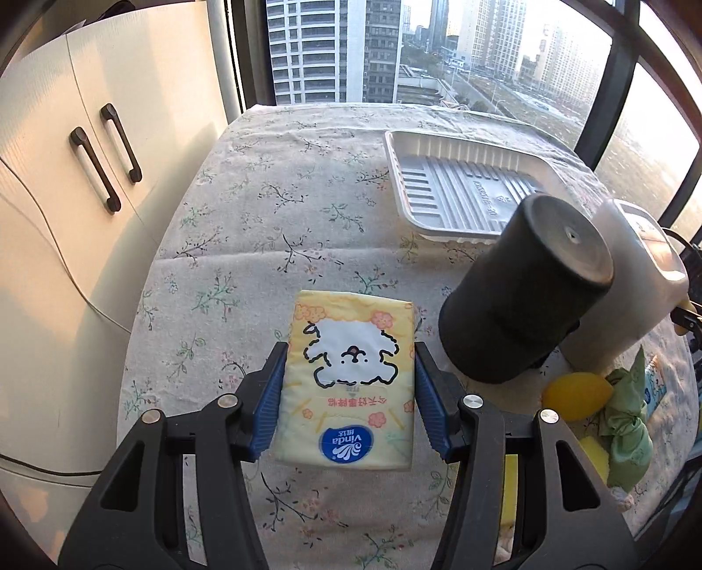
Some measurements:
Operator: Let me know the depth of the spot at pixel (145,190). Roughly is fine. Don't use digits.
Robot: Thirty-one centimetres.
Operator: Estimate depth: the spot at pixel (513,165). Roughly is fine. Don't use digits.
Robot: Thirty-three centimetres.
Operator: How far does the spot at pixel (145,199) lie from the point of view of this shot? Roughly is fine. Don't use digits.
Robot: Thirty-one centimetres.
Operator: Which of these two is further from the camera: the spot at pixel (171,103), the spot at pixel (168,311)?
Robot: The spot at pixel (171,103).
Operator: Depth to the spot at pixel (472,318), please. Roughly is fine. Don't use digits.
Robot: Fifteen centimetres.
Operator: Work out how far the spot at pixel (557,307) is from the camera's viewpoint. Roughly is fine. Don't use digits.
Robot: Ten centimetres.
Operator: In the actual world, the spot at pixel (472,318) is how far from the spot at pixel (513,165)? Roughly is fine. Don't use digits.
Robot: Thirty-two centimetres.
